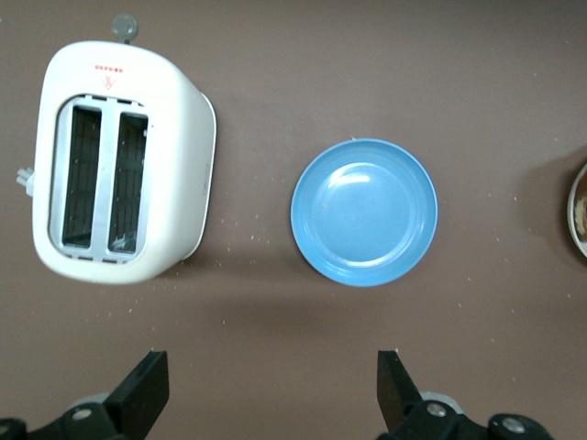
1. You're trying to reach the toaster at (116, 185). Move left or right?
Left for the toaster at (116, 185).
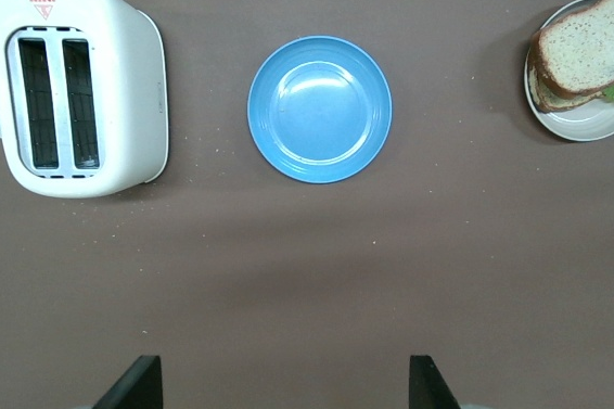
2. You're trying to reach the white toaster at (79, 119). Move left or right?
Left for the white toaster at (79, 119).
